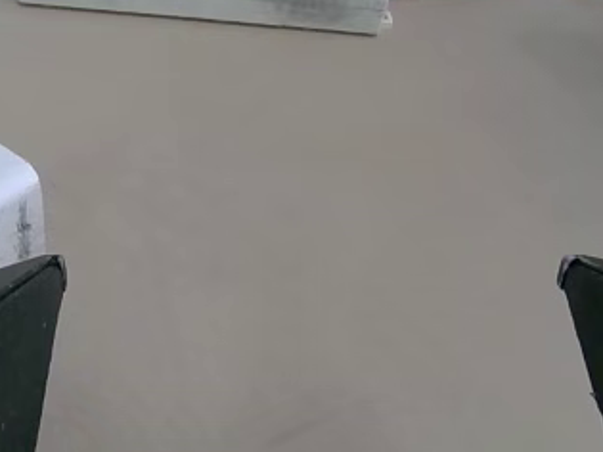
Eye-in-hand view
1. Does the spot at pixel [307, 269] or the spot at pixel [320, 179] sit farther from the camera? Answer in JSON.
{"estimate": "spot at pixel [320, 179]"}
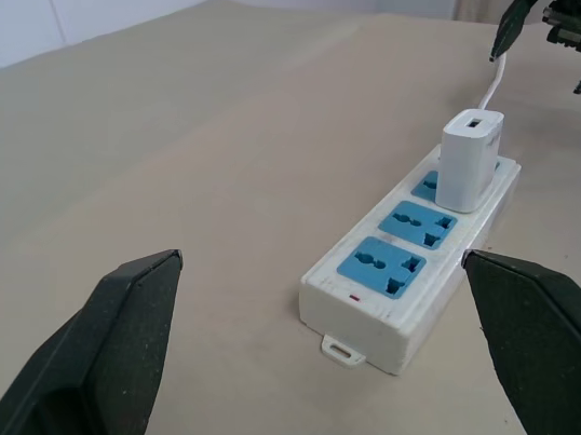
2. Does the spot at pixel [526, 204] or the spot at pixel [269, 347] sit farther from the camera? Answer in JSON.
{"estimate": "spot at pixel [526, 204]"}
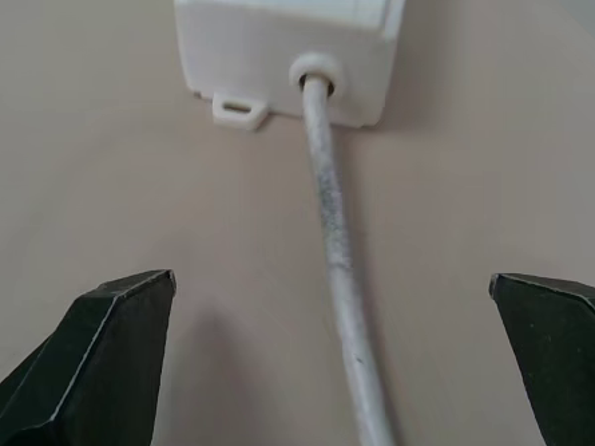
3. Does the spot at pixel [91, 354] or the spot at pixel [292, 310] sit farther from the camera? Answer in JSON.
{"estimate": "spot at pixel [292, 310]"}
